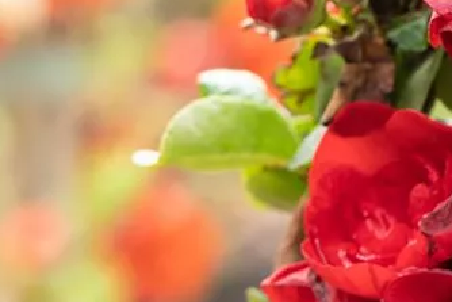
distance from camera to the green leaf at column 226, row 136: 40.3 cm
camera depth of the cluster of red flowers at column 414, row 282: 35.5 cm
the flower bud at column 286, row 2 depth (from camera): 38.3 cm
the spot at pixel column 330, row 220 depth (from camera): 37.1 cm
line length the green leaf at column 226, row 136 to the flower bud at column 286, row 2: 3.7 cm
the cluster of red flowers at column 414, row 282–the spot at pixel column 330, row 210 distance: 2.5 cm
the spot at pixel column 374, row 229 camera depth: 36.8 cm
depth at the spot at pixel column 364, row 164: 37.3 cm
